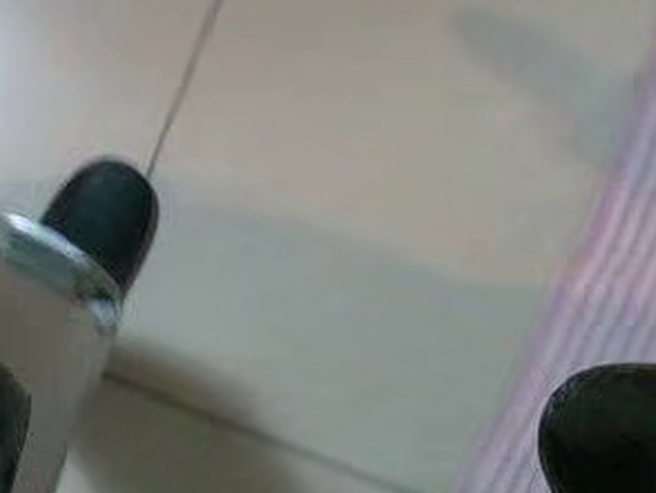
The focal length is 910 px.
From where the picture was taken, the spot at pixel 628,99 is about 614 millimeters away.
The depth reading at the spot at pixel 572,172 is 611 millimeters.
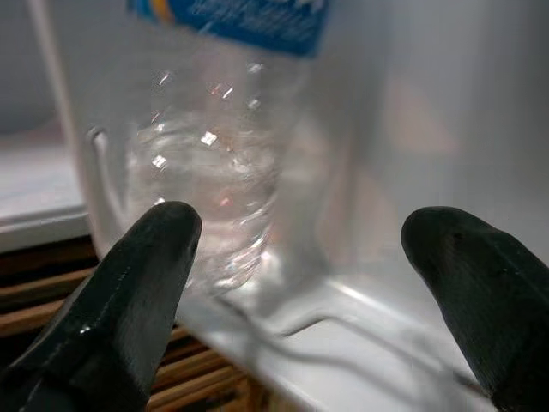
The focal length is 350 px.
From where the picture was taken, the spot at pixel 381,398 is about 144 millimeters away.
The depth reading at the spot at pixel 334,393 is 144 millimeters.
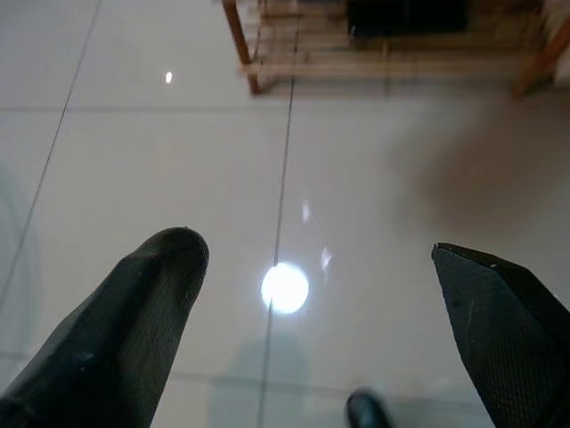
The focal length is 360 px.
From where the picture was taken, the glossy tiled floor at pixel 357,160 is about 819 millimeters away.
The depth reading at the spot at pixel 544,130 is 829 millimeters.
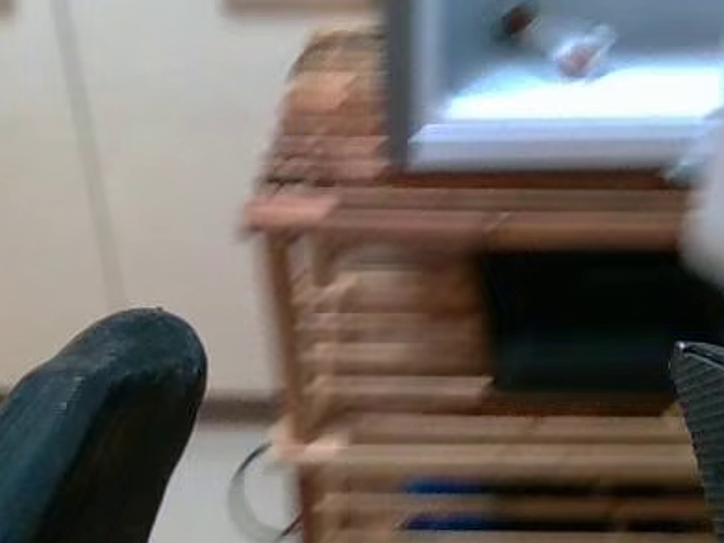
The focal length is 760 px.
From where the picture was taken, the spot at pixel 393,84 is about 472 millimeters away.
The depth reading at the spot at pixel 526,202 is 467 millimeters.
